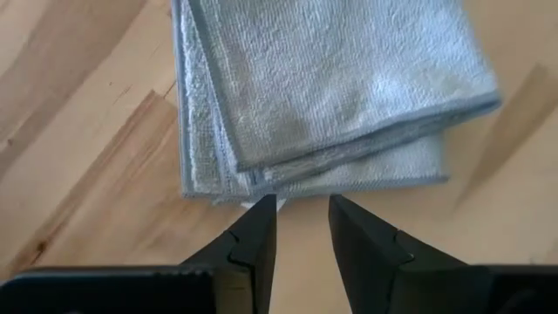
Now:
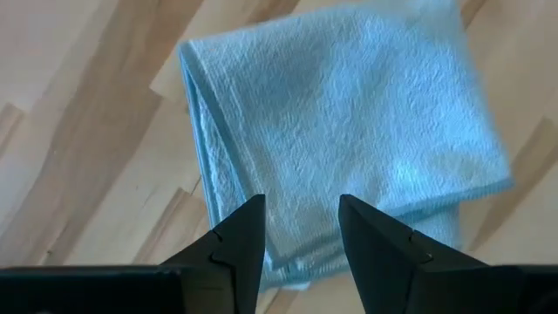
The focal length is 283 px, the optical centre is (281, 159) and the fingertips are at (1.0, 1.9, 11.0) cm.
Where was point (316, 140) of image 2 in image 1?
[293, 45]
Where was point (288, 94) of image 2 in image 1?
out of view
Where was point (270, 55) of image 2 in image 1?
out of view
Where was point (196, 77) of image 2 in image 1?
out of view
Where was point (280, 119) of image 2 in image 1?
[257, 16]
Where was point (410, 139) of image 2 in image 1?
[391, 54]
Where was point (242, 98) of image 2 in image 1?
out of view
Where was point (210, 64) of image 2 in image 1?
out of view
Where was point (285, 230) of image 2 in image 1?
[254, 133]
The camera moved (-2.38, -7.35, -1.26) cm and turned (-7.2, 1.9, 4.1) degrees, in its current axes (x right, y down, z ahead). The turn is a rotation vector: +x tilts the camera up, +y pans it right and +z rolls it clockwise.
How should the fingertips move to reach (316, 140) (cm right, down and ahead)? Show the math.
Same point in image 1: (293, 45)
Lens distortion: small
Without the rotation = (293, 45) rotated by (7.2, -1.9, -4.1) degrees = (274, 1)
Parallax in y = 1 − 140 = -139 px
Pixels from centre = 1 − 159 = -158 px
Depth = (focal length × move down − pixels from centre × move ahead) ÷ parallax = (283 × (-7.35) − (-158) × (-1.26)) ÷ (-139) = (-2080.05 − 199.08) ÷ (-139) = -2279.13 ÷ (-139) = 16.4 cm
Right of the camera = (x − centre x) × depth ÷ focal length = (316 − 281) × 16.4 ÷ 283 = 2.0 cm
Down from the camera = (y − centre y) × depth ÷ focal length = (140 − 159) × 16.4 ÷ 283 = -1.1 cm
From the fingertips = (right, down, depth) − fingertips = (2.0, -1.1, 16.4) − (1.0, 1.9, 11.0) = (1.0, -3.0, 5.4) cm
Would closing now pinch that exact spot? no
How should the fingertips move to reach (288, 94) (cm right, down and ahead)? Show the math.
Same point in image 1: out of view, so can't triangulate
Estimated depth ≈ 15.5 cm
Right of the camera = (x − centre x) × depth ÷ focal length = (288 − 281) × 15.5 ÷ 283 = 0.4 cm
Down from the camera = (y − centre y) × depth ÷ focal length = (94 − 159) × 15.5 ÷ 283 = -3.6 cm
From the fingertips = (right, down, depth) − fingertips = (0.4, -3.6, 15.5) − (1.0, 1.9, 11.0) = (-0.6, -5.5, 4.5) cm
Would closing now pinch that exact spot? no
